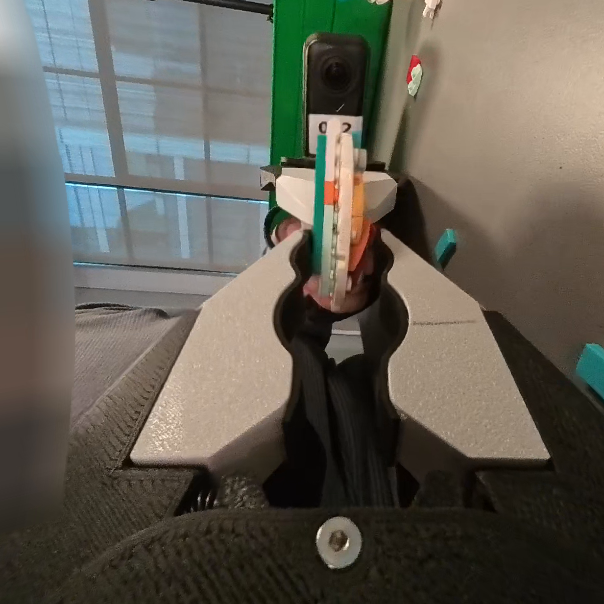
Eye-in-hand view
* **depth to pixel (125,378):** 8.4cm
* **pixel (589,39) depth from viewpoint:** 8.7cm
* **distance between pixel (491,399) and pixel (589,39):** 9.4cm
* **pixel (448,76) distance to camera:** 18.2cm
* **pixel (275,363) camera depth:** 8.3cm
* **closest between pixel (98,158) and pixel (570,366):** pixel (570,366)
